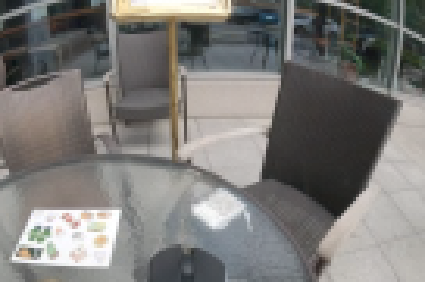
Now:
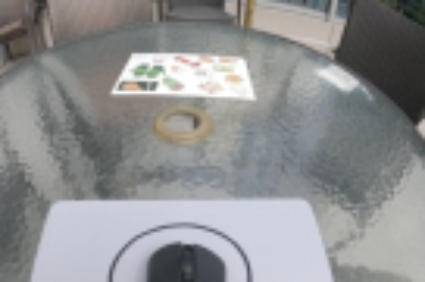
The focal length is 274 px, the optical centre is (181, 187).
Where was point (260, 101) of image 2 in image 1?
[114, 268]
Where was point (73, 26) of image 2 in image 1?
[20, 137]
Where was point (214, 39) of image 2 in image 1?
[105, 182]
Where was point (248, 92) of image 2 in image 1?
[107, 257]
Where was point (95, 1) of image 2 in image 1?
[37, 111]
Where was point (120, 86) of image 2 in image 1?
[17, 251]
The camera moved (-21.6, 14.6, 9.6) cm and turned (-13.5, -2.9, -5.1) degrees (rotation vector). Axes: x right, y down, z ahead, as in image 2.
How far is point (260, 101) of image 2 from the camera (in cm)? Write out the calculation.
In image 1: (114, 268)
Lens distortion: too large to triangulate
Depth by eye ≈ 37.8 cm
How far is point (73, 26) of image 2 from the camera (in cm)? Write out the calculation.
In image 1: (20, 137)
Lens distortion: too large to triangulate
Depth by eye ≈ 102.4 cm
